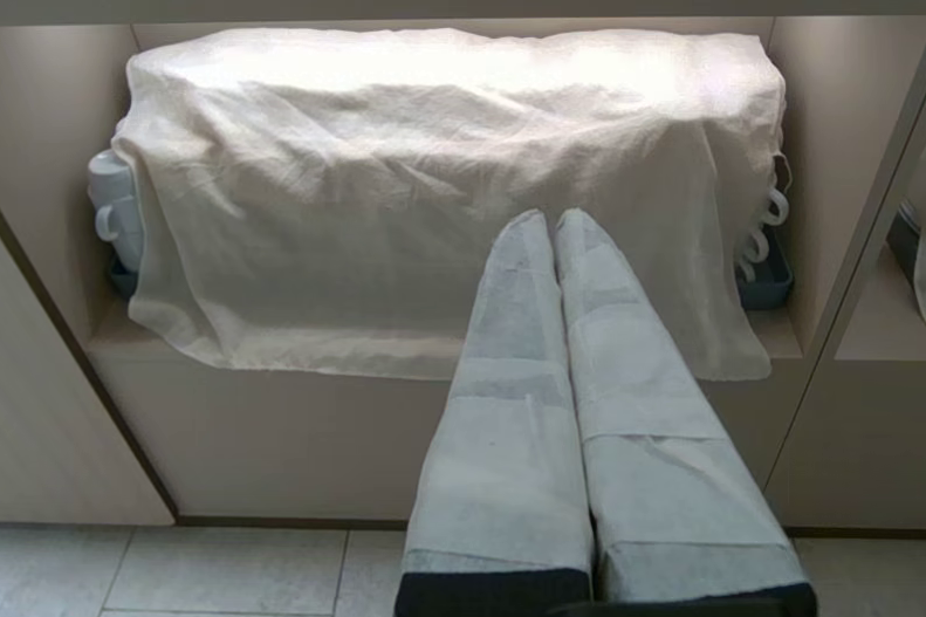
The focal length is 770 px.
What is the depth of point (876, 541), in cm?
109.9
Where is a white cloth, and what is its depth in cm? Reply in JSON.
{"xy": [438, 187], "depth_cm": 81.8}
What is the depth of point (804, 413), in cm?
89.8
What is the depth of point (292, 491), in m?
1.058
